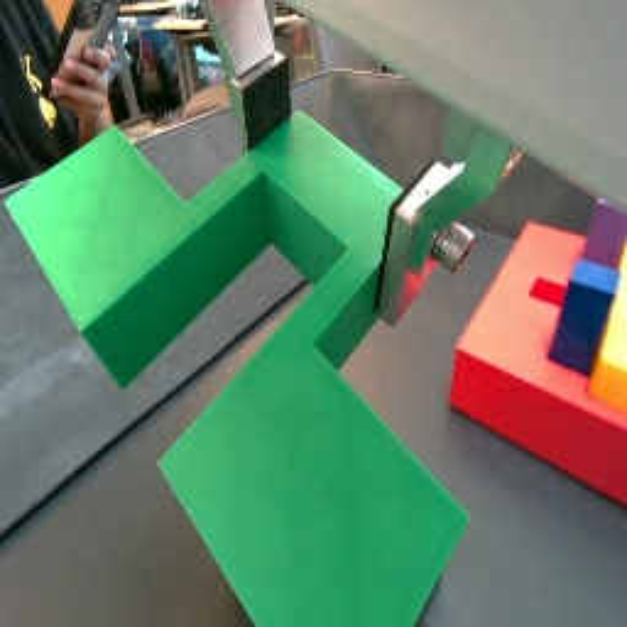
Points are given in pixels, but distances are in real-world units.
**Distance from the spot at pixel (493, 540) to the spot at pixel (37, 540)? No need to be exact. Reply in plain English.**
About 14 in apart.

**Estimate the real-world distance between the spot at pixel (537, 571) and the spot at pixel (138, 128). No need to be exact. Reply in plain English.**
Around 137 in.

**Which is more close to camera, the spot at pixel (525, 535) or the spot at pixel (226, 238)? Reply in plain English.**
The spot at pixel (226, 238) is in front.

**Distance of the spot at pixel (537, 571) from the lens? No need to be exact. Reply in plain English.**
The camera is 10 in from the spot at pixel (537, 571).

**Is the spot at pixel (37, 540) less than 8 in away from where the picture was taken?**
No.

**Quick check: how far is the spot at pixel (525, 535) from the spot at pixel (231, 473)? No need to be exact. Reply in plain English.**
The distance is about 10 in.

